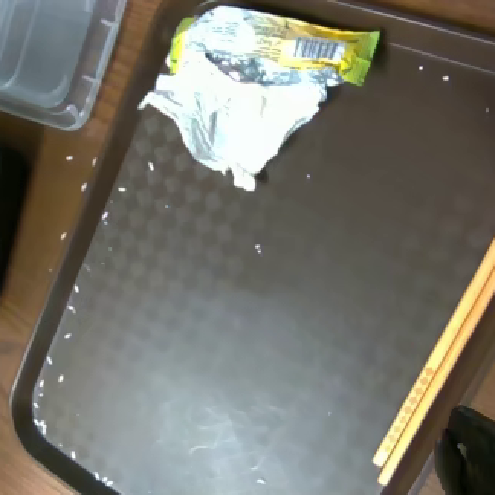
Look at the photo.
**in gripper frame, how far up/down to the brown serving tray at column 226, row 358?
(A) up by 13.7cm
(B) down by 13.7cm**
B

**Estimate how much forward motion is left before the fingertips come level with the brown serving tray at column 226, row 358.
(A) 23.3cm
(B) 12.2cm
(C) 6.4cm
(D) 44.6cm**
A

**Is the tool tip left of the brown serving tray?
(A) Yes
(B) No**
A

